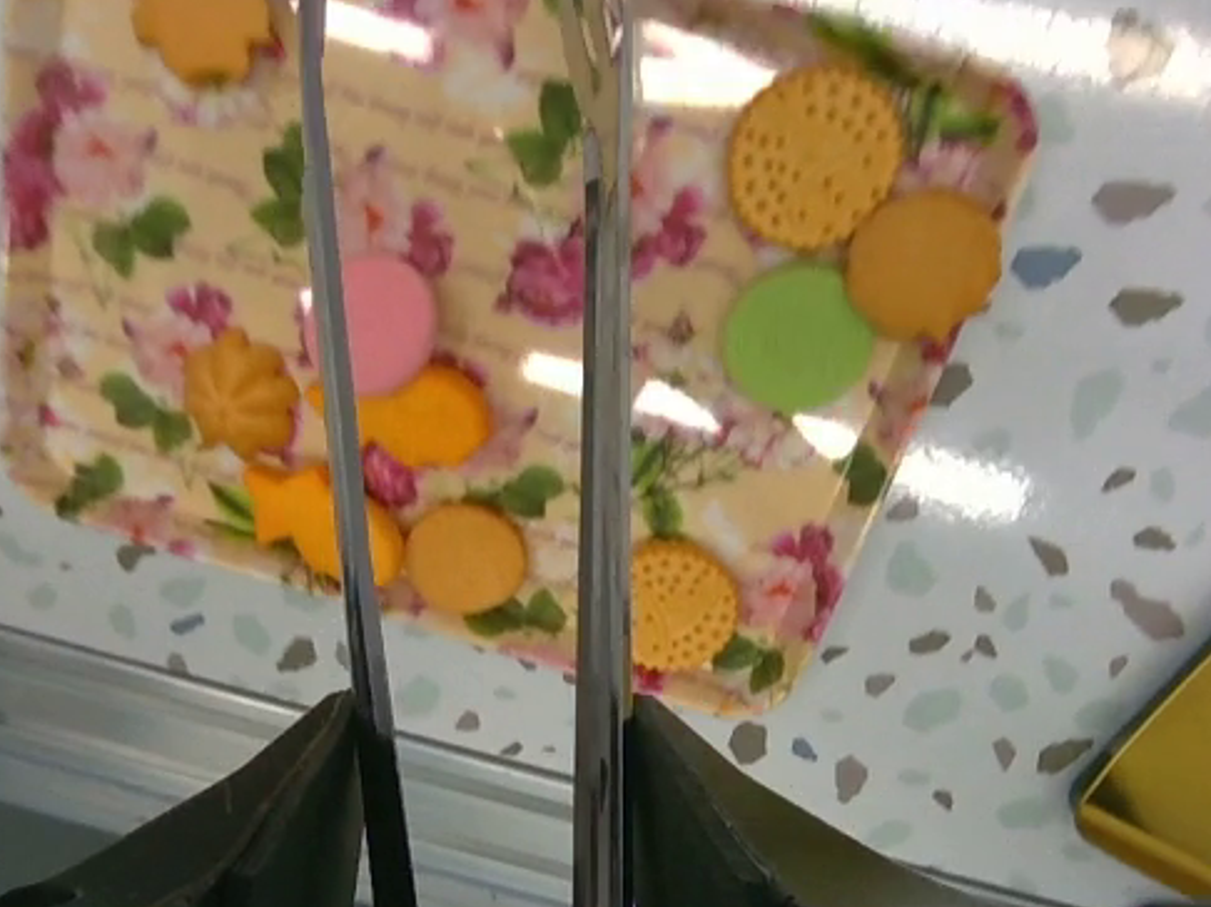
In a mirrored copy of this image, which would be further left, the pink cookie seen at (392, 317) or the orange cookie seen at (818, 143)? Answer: the orange cookie
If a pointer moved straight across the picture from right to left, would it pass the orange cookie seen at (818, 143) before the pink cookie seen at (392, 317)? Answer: yes
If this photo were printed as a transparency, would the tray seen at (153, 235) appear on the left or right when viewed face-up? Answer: left
